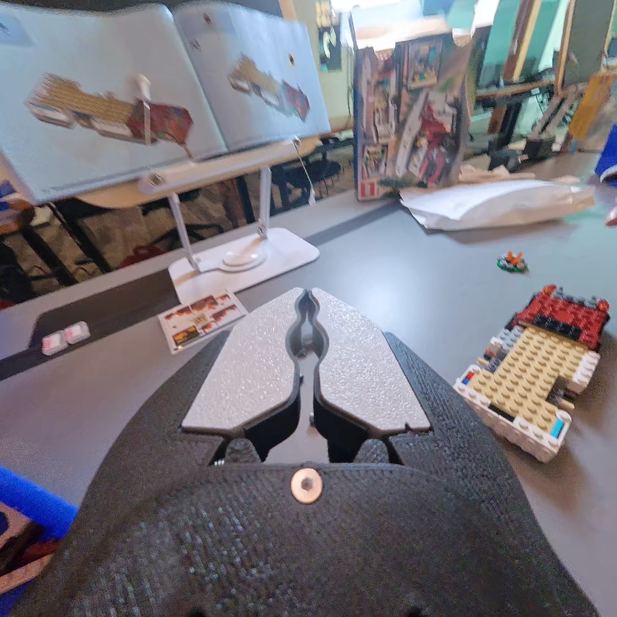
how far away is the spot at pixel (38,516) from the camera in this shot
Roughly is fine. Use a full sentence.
Looking through the camera, the spot at pixel (38,516) is about 10 centimetres away.
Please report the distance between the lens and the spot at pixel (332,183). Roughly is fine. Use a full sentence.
Looking through the camera, the spot at pixel (332,183) is about 312 centimetres away.
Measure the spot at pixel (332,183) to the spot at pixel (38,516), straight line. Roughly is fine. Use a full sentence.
The segment joining the spot at pixel (332,183) and the spot at pixel (38,516) has a length of 344 centimetres.
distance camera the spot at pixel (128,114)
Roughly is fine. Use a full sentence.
From where the picture was taken, the spot at pixel (128,114) is about 25 centimetres away.
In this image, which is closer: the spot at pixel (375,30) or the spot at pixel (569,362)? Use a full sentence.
Looking at the spot at pixel (375,30) and the spot at pixel (569,362), what sits nearer the lens is the spot at pixel (569,362).
